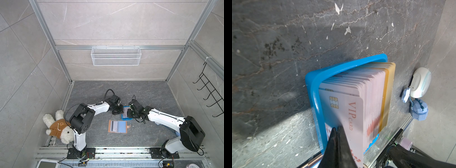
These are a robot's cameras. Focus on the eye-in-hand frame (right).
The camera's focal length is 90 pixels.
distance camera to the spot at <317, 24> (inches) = 3
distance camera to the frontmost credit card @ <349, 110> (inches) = 3
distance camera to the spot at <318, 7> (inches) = 3
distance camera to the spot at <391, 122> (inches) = 13
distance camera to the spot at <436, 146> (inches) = 22
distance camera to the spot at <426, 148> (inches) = 24
